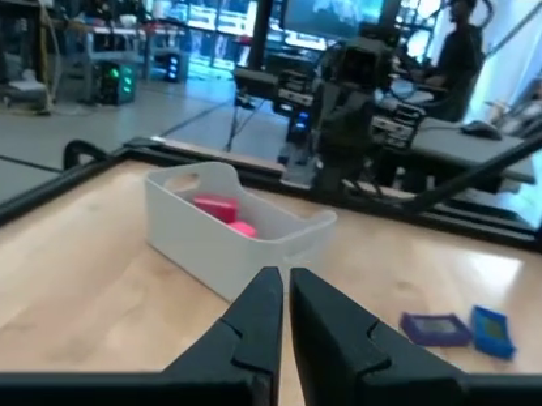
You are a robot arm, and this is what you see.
depth to the surface at (494, 136)	133 cm.
depth to the surface at (383, 33)	56 cm.
depth to the surface at (361, 184)	81 cm.
depth to the surface at (195, 249)	44 cm.
depth to the surface at (310, 255)	46 cm.
depth to the surface at (170, 313)	40 cm.
